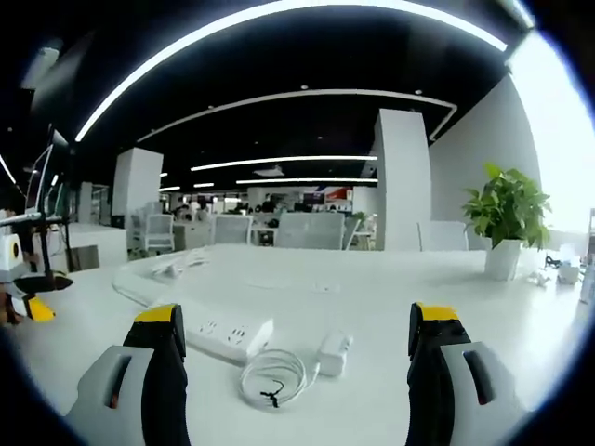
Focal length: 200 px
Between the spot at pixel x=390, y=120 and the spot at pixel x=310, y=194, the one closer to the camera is the spot at pixel x=390, y=120.
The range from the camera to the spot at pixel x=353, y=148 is 3.8 m.
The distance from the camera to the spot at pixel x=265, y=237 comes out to 2.7 m.
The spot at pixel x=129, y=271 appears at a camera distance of 0.4 m.
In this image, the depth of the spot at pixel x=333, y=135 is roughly 3.4 m.
